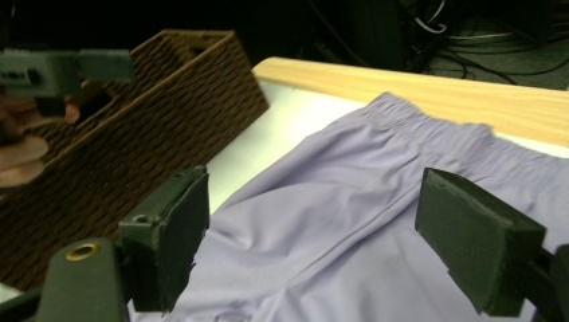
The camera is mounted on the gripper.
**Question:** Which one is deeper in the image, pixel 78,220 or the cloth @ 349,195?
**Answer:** Pixel 78,220.

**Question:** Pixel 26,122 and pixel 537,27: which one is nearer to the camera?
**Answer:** Pixel 26,122.

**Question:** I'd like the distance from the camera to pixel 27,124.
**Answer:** Approximately 235mm.

